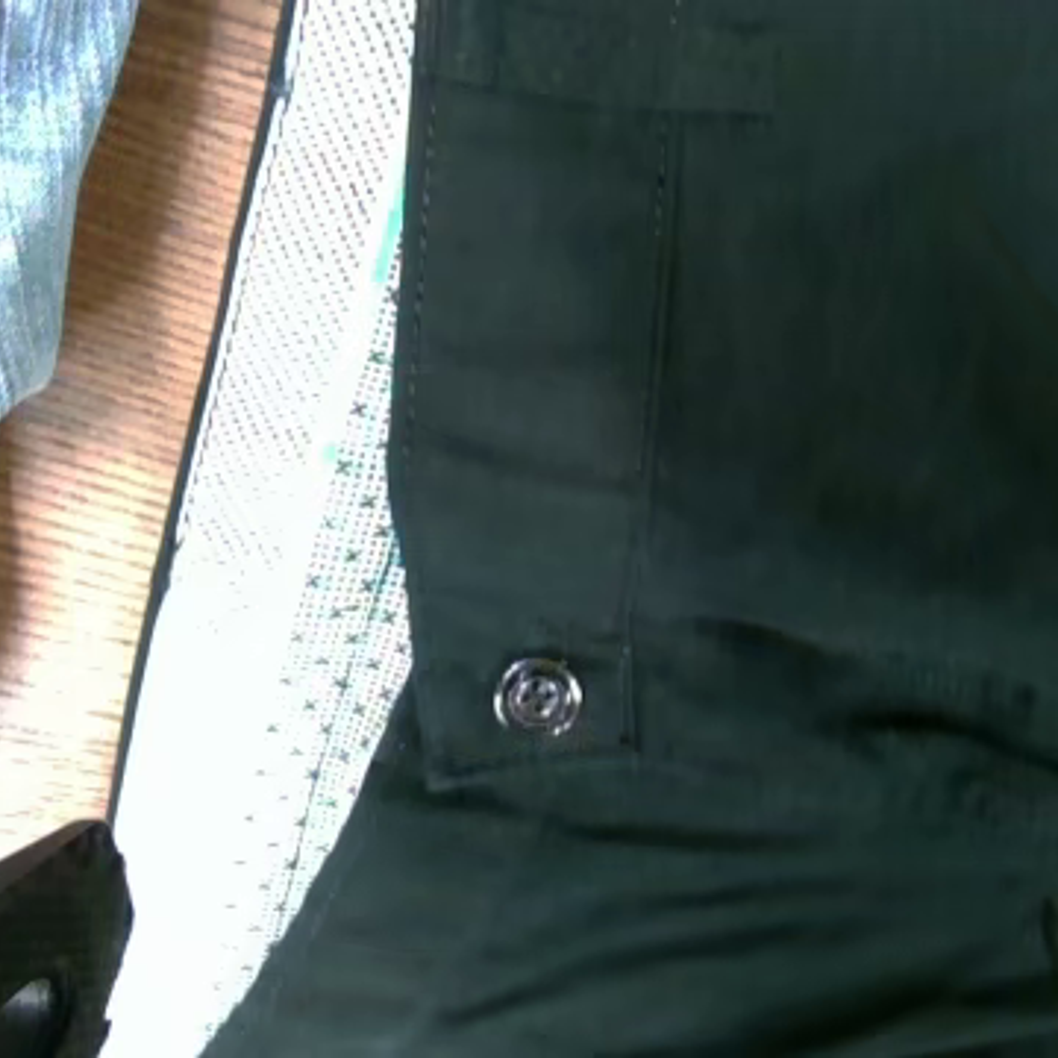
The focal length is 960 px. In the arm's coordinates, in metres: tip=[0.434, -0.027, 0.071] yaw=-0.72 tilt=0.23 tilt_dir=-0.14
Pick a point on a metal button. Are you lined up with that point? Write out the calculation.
Metal button: at (539, 692)
Going straight down, the gripper lands at: (505, 586)
Offset right in the image ~ 0.005 m
Offset up in the image ~ -0.019 m
Image right, in the arm's axes = (cos(yaw), sin(yaw)) = (cos(-0.72), sin(-0.72)) = (0.752, -0.659)
Image up, in the arm's axes = (-sin(yaw), cos(yaw)) = (0.659, 0.752)
Move = offset right * image right + offset up * image up = 0.005 * (0.752, -0.659) + (-0.019) * (0.659, 0.752) = (-0.009, -0.018) m
New position = tip + move = (0.434, -0.027) + (-0.009, -0.018) = (0.425, -0.045) m
Length of the move = sqrt((-0.009)**2 + (-0.018)**2) = 0.02012 m
Lined up (within 0.02 m)? 0.02012 >= 0.02, so no
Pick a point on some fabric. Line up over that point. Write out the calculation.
Fabric: at (962, 427)
Going straight down, the gripper lands at: (505, 586)
Offset right in the image ~ 0.085 m
Offset up in the image ~ 0.025 m
Image right, in the arm's axes = (cos(yaw), sin(yaw)) = (cos(-0.72), sin(-0.72)) = (0.752, -0.659)
Image up, in the arm's axes = (-sin(yaw), cos(yaw)) = (0.659, 0.752)
Move = offset right * image right + offset up * image up = 0.085 * (0.752, -0.659) + 0.025 * (0.659, 0.752) = (0.080, -0.037) m
New position = tip + move = (0.434, -0.027) + (0.080, -0.037) = (0.514, -0.064) m
Length of the move = sqrt(0.080**2 + (-0.037)**2) = 0.088 m
Lined up before the move (within 0.02 m)? 0.088 >= 0.02, so no
